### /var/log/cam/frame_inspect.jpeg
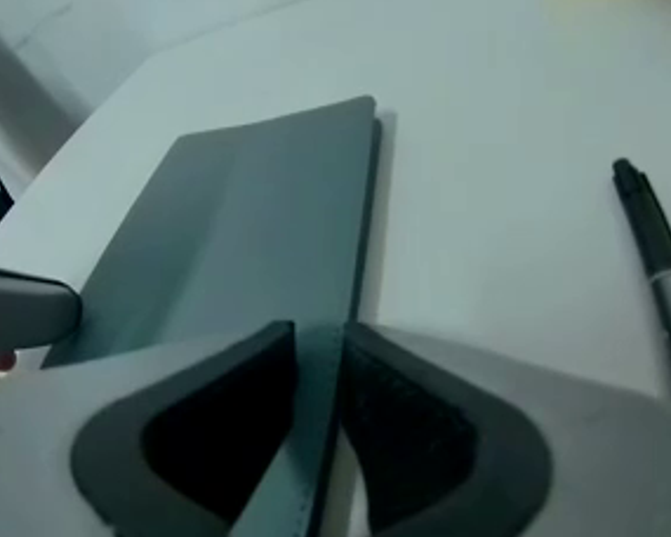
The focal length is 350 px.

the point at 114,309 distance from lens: 6.6 inches
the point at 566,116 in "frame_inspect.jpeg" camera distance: 5.8 inches
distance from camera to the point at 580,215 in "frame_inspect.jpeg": 4.9 inches
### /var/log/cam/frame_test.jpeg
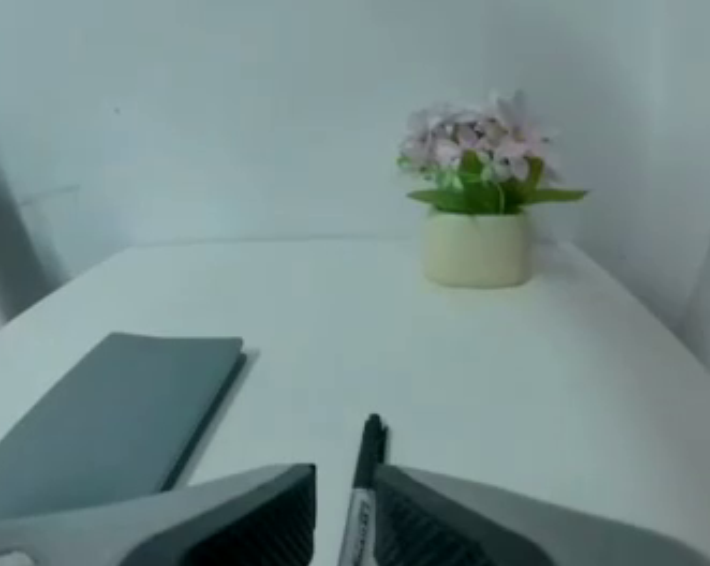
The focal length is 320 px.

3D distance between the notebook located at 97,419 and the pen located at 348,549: 7.6 inches
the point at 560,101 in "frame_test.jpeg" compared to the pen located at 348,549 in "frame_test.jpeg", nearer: The pen located at 348,549 in "frame_test.jpeg"
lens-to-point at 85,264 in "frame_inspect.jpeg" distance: 8.4 inches
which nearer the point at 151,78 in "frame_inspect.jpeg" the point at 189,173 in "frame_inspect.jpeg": The point at 189,173 in "frame_inspect.jpeg"
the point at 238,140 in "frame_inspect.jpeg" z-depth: 8.0 inches
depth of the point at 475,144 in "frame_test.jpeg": 12.4 inches
